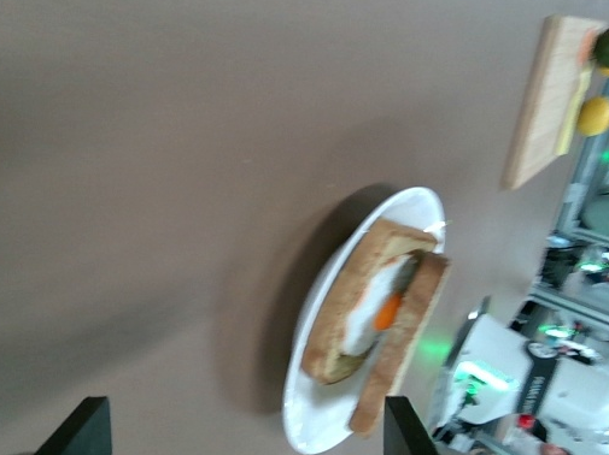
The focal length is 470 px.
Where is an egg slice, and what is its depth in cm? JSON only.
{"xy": [361, 336], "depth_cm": 34.8}
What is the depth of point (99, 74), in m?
0.164
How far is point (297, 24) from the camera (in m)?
0.234
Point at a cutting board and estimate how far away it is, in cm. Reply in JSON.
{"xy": [558, 81], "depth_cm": 68.2}
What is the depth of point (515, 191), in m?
0.763
